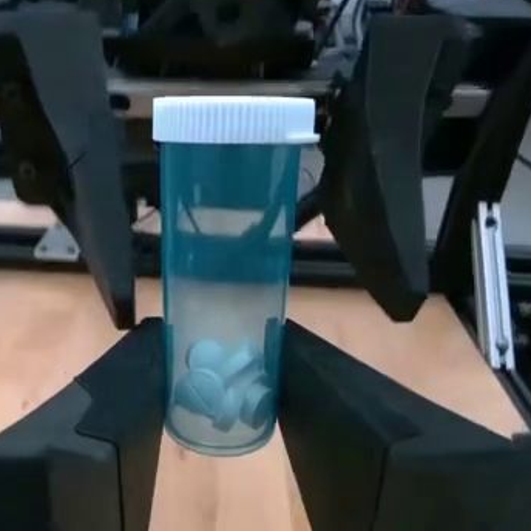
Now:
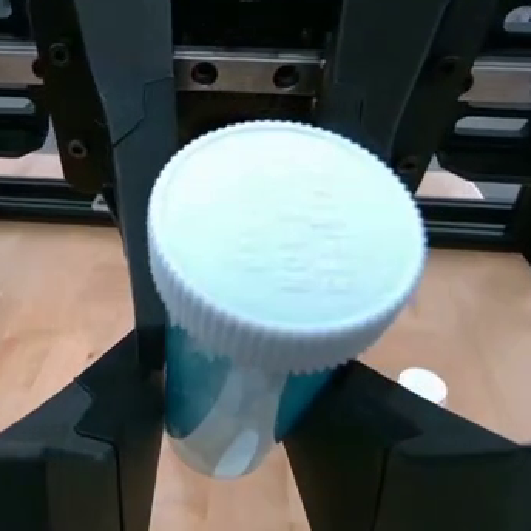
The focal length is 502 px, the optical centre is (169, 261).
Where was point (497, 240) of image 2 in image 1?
hidden
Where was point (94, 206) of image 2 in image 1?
[37, 252]
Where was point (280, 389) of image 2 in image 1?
on the gripper
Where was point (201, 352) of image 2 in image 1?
moved
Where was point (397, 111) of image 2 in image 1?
moved
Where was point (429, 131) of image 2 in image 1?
moved
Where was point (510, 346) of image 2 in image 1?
[431, 384]
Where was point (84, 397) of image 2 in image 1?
on the gripper
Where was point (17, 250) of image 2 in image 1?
out of view
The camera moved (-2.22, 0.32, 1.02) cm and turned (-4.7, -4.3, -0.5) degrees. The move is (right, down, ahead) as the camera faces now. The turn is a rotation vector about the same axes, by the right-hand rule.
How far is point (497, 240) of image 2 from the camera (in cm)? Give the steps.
Same point in image 1: hidden, so can't triangulate
Estimated depth ≈ 49.4 cm
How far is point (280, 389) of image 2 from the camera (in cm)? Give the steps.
Same point in image 1: it moves with the camera, so can't triangulate
Estimated depth ≈ 7.1 cm
